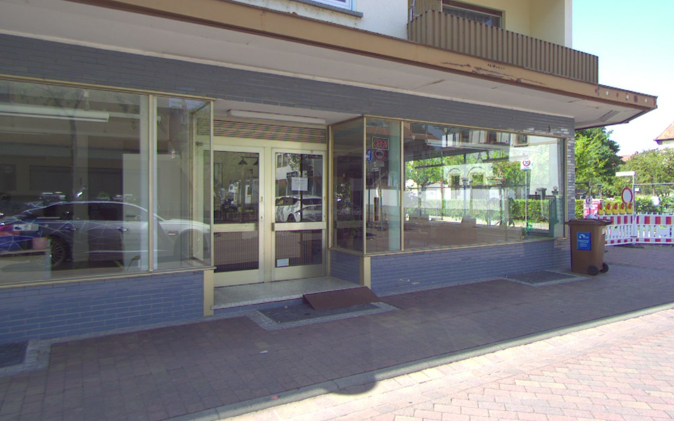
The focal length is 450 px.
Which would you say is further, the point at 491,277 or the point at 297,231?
the point at 297,231

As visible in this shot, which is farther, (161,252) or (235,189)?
(235,189)

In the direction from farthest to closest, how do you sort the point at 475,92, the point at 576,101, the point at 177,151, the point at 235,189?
the point at 235,189 → the point at 576,101 → the point at 475,92 → the point at 177,151

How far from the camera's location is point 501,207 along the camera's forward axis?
9.95 m

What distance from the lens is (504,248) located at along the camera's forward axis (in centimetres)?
866

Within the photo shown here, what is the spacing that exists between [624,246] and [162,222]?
12.9 meters

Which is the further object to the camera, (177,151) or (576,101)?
(576,101)

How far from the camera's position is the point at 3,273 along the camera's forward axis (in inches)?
210

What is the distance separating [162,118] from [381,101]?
544 centimetres

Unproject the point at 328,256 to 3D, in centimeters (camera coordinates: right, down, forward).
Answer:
(-16, 76, 778)

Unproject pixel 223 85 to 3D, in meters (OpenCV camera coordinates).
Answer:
(-1.46, -1.54, 5.65)

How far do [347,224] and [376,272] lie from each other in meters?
5.38

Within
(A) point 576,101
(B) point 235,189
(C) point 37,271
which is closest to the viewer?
(C) point 37,271

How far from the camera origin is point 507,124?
8.63m

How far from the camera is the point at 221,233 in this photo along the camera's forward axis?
8504 millimetres

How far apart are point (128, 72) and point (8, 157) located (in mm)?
8300

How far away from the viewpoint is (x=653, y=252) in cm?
1212

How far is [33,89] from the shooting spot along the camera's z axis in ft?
16.8

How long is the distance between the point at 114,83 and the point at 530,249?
25.8 feet

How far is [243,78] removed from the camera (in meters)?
5.84

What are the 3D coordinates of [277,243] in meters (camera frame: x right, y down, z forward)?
(-1.21, 0.65, 9.03)

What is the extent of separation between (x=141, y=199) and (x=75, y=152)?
212 inches

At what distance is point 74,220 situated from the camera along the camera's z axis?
943 centimetres
